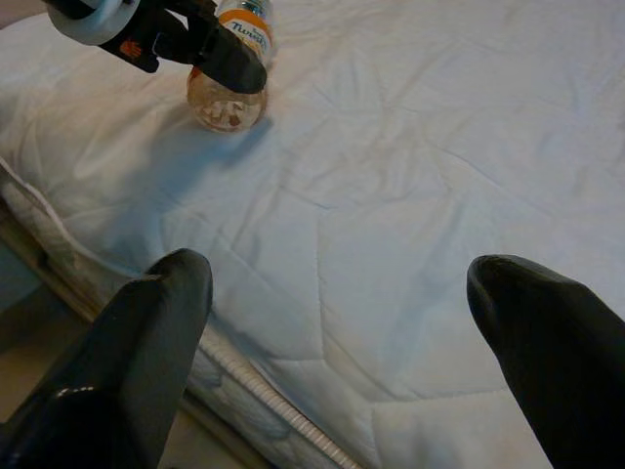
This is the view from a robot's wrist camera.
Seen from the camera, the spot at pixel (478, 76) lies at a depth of 35.9cm.
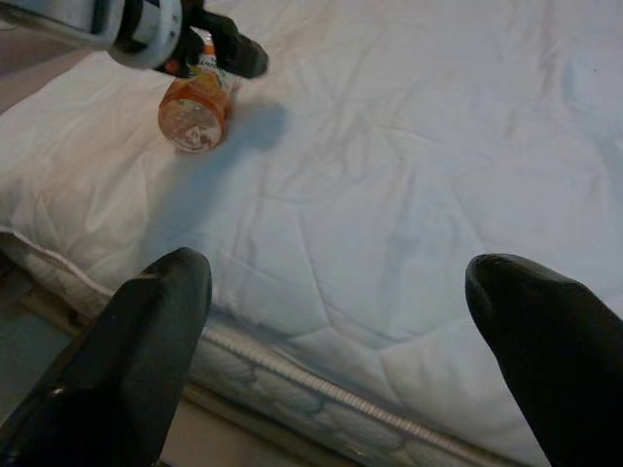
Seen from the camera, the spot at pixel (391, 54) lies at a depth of 40.9cm.
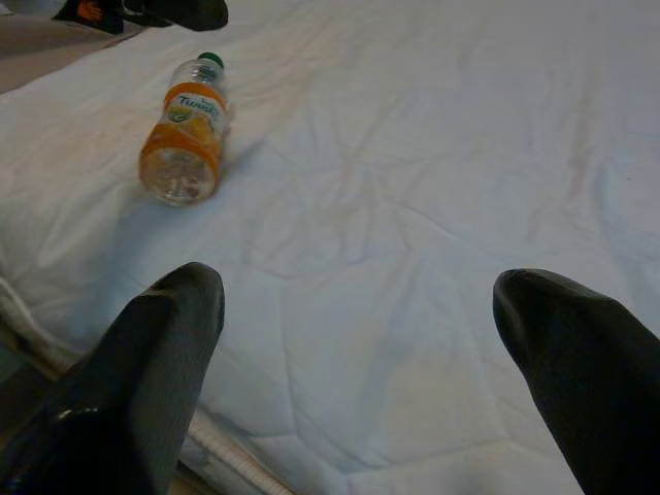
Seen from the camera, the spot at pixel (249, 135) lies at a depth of 40.1cm.
